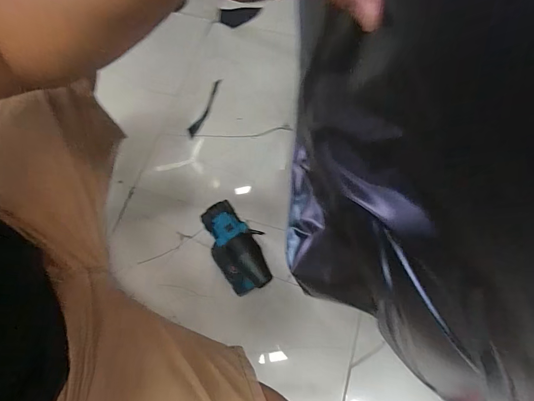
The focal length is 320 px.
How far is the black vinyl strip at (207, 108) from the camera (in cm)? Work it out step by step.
Endpoints: (221, 80), (189, 137)
True span ≈ 18.2 cm
Apparent span = √((221 − 189)² + (137 − 80)²) = 65 px
Distance from the camera = focal length × true span / apparent span = 320 × 18.2 / 65 = 89.6 cm
